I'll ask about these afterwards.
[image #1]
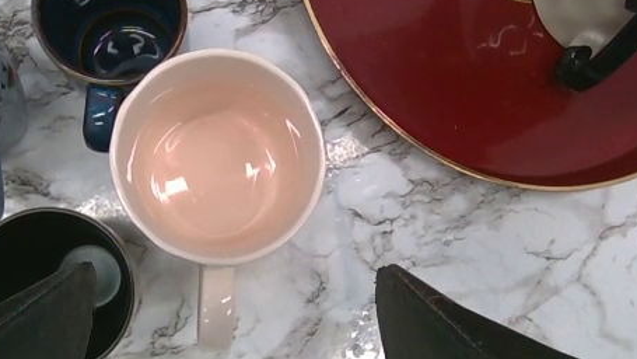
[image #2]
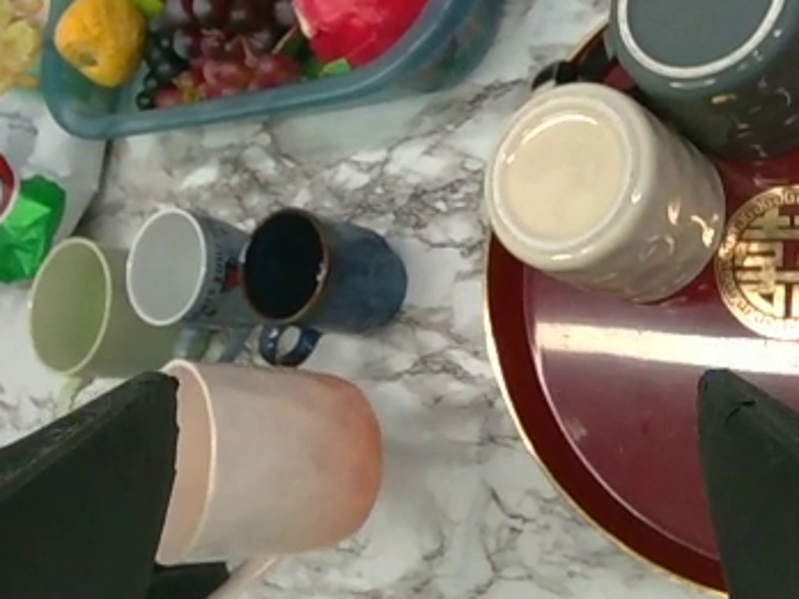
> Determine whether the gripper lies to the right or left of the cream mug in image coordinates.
left
